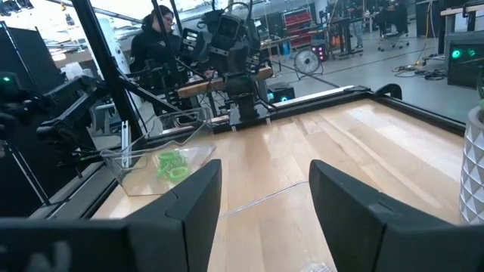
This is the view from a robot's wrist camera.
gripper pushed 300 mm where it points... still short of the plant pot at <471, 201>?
Nope.
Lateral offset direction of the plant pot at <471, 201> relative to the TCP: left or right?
Right.
